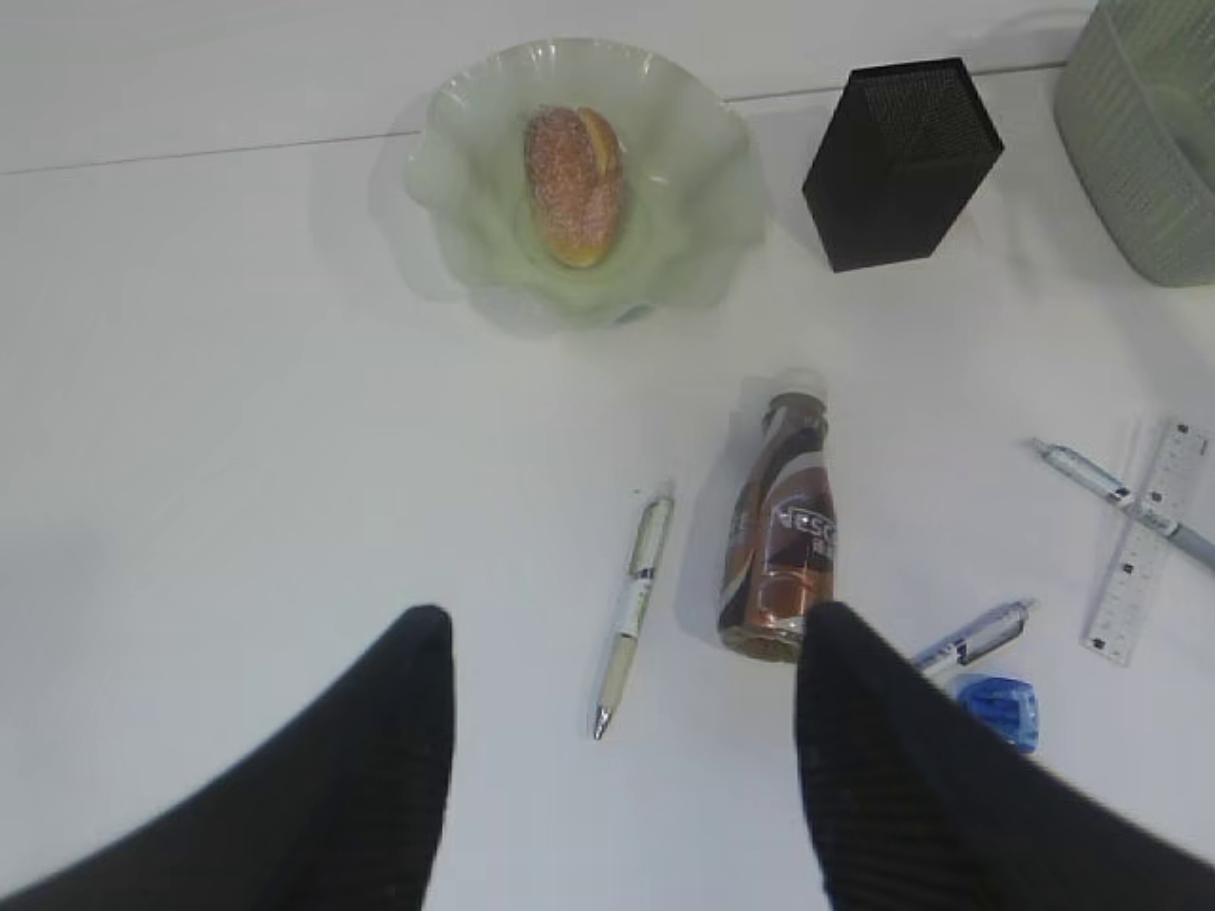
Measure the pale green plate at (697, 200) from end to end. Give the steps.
Actual size ~ 20.6 cm
Endpoints: (427, 207), (752, 150)
Apparent size = sqrt((752 - 427)**2 + (207 - 150)**2) = 330 px
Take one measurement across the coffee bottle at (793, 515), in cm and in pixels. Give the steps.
Actual size ~ 5.2 cm
Endpoints: (736, 508), (834, 521)
Apparent size = sqrt((834 - 736)**2 + (521 - 508)**2) = 99 px
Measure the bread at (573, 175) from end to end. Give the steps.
Actual size ~ 9.7 cm
Endpoints: (570, 108), (578, 265)
Apparent size = sqrt((578 - 570)**2 + (265 - 108)**2) = 157 px
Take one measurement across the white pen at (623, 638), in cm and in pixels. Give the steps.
Actual size ~ 14.9 cm
Endpoints: (596, 739), (665, 483)
Apparent size = sqrt((665 - 596)**2 + (739 - 483)**2) = 265 px
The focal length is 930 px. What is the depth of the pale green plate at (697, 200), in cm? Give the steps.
Depth = focal length * actual size / apparent size = 930 * 20.6 / 330 = 58.1 cm
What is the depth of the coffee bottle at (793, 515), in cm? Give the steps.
Depth = focal length * actual size / apparent size = 930 * 5.2 / 99 = 48.8 cm
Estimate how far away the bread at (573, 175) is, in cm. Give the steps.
Depth = focal length * actual size / apparent size = 930 * 9.7 / 157 = 57.5 cm
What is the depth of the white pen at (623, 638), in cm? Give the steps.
Depth = focal length * actual size / apparent size = 930 * 14.9 / 265 = 52.3 cm
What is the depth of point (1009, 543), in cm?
55.3
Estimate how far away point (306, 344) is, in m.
0.568
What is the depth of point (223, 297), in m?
0.576
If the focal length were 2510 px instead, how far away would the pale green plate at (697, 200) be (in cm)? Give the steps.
Depth = focal length * actual size / apparent size = 2510 * 20.6 / 330 = 156.7 cm
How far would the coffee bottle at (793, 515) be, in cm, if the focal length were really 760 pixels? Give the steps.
Depth = focal length * actual size / apparent size = 760 * 5.2 / 99 = 39.9 cm
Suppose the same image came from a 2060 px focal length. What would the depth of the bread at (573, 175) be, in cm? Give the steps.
Depth = focal length * actual size / apparent size = 2060 * 9.7 / 157 = 127.3 cm
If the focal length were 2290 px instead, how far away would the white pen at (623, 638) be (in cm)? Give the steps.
Depth = focal length * actual size / apparent size = 2290 * 14.9 / 265 = 128.8 cm
